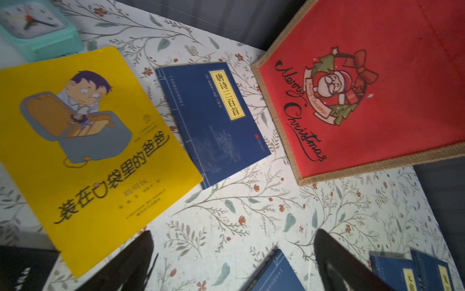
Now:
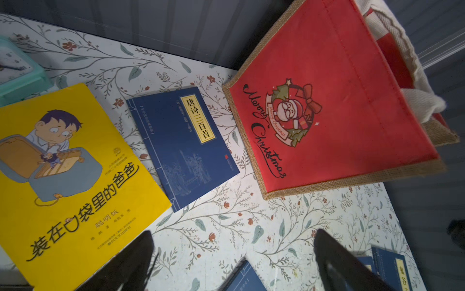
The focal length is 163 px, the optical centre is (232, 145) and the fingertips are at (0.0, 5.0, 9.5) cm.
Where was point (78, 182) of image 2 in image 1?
[107, 147]
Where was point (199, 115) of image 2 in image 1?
[228, 91]
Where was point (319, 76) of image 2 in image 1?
[377, 39]
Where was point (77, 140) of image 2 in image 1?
[107, 103]
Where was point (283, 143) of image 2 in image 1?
[324, 122]
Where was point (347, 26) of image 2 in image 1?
out of view
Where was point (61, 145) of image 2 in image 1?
[91, 107]
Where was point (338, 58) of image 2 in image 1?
[407, 13]
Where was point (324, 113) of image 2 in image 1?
[381, 82]
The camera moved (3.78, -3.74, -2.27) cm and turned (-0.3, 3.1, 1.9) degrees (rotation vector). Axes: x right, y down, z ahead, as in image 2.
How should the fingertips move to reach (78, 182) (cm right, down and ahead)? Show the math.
Match in image 1: (107, 147)
Lens distortion: small
Without the rotation = (107, 147) rotated by (0.3, -3.1, -1.9) degrees = (93, 151)
Disparity in y = 151 − 182 = -31 px
Pixels from centre = 151 − 145 = 6 px
Depth = (focal length × move down − pixels from centre × move ahead) ÷ disparity = (163 × (-3.74) − 6 × (-2.27)) ÷ (-31) = (-609.62 − (-13.62)) ÷ (-31) = -596 ÷ (-31) = 19.2 cm
Right of the camera ≈ -18.1 cm
Down from the camera ≈ 4.2 cm
Offset = (right, down, depth) − fingertips = (-18.1, 4.2, 19.2) − (0.0, 5.0, 9.5) = (-18.1, -0.8, 9.7) cm
Would closing now pinch that exact spot? no
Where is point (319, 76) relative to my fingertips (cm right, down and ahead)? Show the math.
Match in image 1: (377, 39)
Lens distortion: small
Without the rotation = (377, 39) rotated by (0.3, -3.1, -1.9) degrees = (359, 38)
Disparity in x = 359 − 319 = 40 px
Pixels from centre = 359 − 232 = 127 px
Depth = (focal length × move right − pixels from centre × move ahead) ÷ disparity = (163 × 3.78 − 127 × (-2.27)) ÷ 40 = (616.14 − (-288.29)) ÷ 40 = 904.43 ÷ 40 = 22.6 cm
Right of the camera ≈ 12.1 cm
Down from the camera ≈ -8.9 cm
Offset = (right, down, depth) − fingertips = (12.1, -8.9, 22.6) − (0.0, 5.0, 9.5) = (12.1, -13.9, 13.1) cm
Would closing now pinch that exact spot? no
